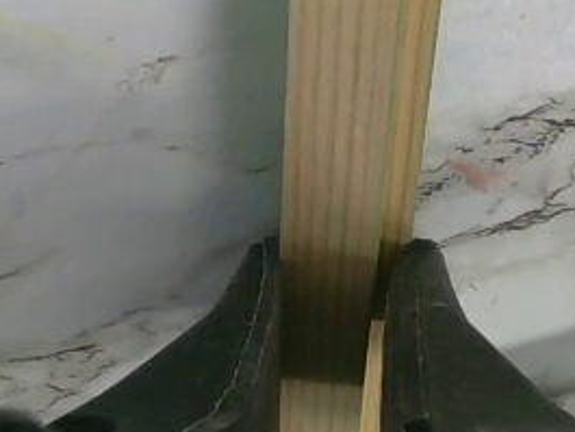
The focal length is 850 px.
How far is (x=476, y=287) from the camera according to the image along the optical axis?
0.17m

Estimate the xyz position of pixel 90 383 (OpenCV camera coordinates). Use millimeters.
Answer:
(-35, 30, 159)

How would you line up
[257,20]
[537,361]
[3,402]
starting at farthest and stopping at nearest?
[537,361]
[3,402]
[257,20]

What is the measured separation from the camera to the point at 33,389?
157 mm

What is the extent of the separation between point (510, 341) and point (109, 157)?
0.321 feet

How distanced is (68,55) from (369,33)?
4.5cm

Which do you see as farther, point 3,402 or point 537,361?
point 537,361

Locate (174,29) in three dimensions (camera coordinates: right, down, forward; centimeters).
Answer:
(-1.7, -2.8, 12.8)

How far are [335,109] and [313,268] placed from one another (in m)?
0.03

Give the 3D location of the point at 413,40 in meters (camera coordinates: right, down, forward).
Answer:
(0.021, -0.029, 0.138)

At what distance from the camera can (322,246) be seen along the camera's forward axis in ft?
0.43

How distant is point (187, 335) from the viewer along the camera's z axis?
104mm

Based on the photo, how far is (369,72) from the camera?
0.377ft

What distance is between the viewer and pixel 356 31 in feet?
0.37

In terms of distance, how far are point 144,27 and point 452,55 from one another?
52mm

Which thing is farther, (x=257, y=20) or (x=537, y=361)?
(x=537, y=361)

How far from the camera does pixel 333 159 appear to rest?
123 mm

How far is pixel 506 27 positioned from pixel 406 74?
20 mm

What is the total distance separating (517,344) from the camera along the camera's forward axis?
186mm

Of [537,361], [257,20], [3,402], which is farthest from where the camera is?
[537,361]

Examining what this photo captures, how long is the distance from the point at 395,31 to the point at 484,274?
0.246ft

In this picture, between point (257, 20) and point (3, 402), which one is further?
point (3, 402)

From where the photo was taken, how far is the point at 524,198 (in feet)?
0.54
